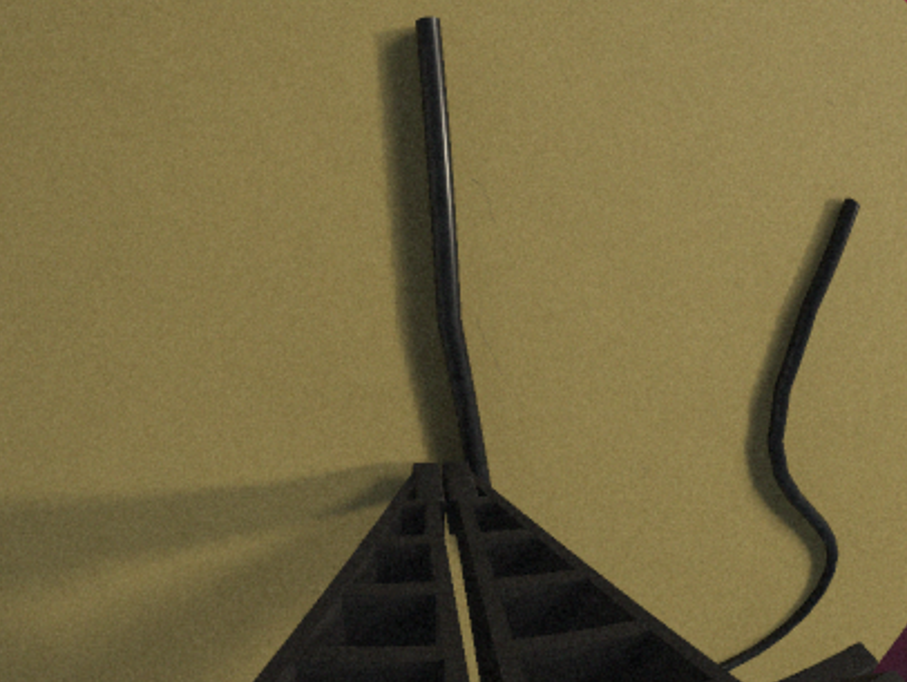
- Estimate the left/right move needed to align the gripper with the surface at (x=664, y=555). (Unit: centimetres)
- Right 7.8 centimetres
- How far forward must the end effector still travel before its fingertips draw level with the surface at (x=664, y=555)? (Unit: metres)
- 0.005 metres
